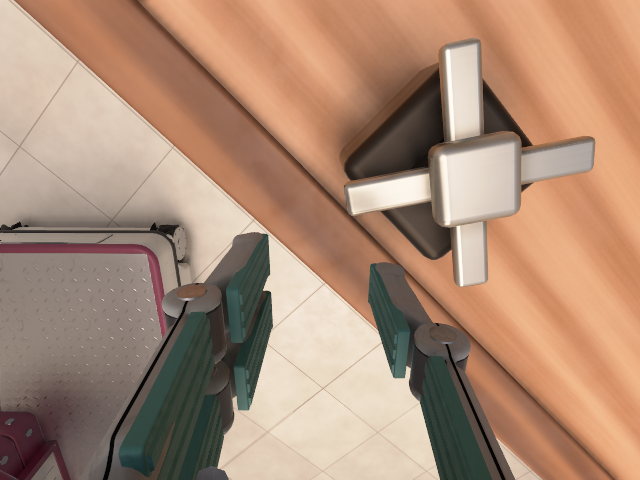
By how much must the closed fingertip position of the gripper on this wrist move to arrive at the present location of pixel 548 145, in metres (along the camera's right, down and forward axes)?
(0.098, -0.065, 0.018)

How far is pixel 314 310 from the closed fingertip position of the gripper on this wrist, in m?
1.031

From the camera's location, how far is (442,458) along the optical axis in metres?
0.074

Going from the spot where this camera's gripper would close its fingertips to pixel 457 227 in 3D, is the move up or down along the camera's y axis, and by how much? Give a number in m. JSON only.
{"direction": "up", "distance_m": 0.030}

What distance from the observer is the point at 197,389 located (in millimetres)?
74

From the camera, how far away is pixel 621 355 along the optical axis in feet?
0.958

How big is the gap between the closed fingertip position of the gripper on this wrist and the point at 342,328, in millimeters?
1073

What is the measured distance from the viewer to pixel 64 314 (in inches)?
34.13

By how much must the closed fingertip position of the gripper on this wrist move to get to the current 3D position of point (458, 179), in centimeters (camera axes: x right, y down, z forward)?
(5.6, -4.9, 0.9)

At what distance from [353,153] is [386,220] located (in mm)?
84

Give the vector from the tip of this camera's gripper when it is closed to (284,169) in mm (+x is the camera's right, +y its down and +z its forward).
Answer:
(-24, -71, 99)

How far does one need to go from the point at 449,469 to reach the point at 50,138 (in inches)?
47.78

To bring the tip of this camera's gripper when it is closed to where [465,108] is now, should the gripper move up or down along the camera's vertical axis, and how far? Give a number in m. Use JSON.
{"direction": "up", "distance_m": 0.078}

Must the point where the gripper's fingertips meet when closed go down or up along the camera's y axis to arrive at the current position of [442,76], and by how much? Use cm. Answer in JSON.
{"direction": "up", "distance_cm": 9.1}

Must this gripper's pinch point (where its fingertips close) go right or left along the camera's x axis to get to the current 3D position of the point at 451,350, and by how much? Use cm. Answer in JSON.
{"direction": "right", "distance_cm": 3.4}

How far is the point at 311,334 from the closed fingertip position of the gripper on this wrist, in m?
1.084

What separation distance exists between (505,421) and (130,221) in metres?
1.054

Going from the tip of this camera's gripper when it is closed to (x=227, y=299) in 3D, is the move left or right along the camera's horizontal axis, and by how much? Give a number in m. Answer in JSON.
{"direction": "left", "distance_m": 0.026}

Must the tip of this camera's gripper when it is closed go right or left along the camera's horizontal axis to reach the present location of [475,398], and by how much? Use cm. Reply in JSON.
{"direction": "right", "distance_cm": 3.7}

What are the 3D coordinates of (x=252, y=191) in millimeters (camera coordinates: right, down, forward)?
(-46, -33, 235)
